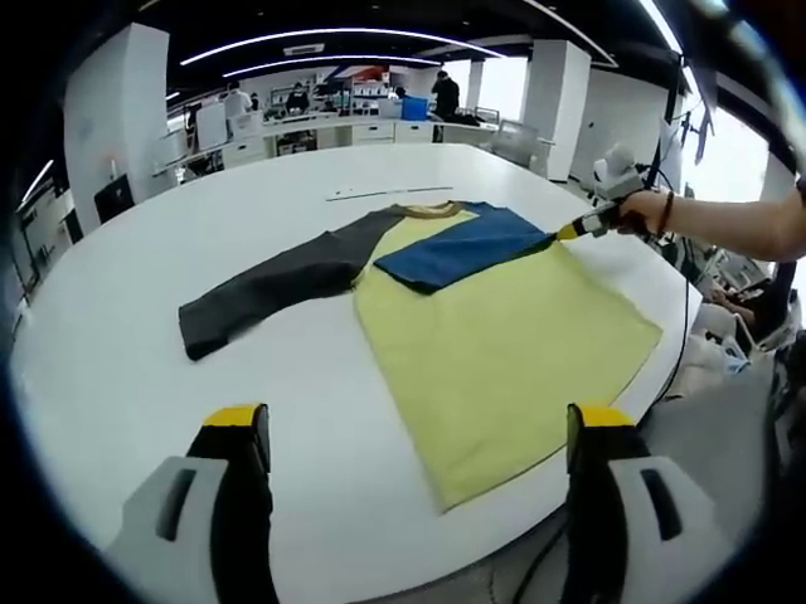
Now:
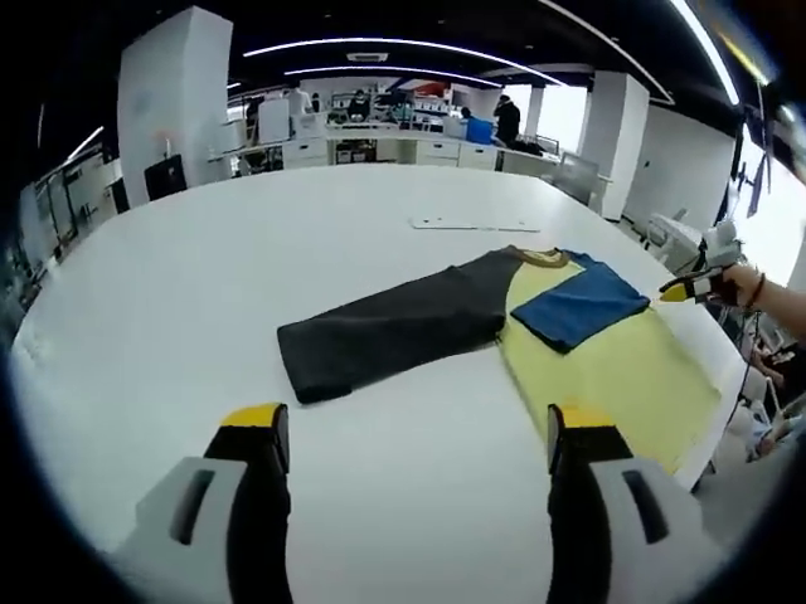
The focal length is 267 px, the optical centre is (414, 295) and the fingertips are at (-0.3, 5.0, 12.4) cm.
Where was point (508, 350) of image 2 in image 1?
[359, 296]
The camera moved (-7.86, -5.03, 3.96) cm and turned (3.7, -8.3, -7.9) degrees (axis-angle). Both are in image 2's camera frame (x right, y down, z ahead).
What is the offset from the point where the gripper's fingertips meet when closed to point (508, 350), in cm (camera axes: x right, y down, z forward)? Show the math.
Match in image 1: (359, 296)
Lens distortion: too large to triangulate
Estimated depth ≈ 26.9 cm
Right of the camera ≈ 10.0 cm
Down from the camera ≈ 5.9 cm
Offset = (right, down, depth) − fingertips = (10.0, 5.9, 26.9) − (-0.3, 5.0, 12.4) = (10.3, 0.9, 14.5) cm
Would closing now pinch that exact spot? no
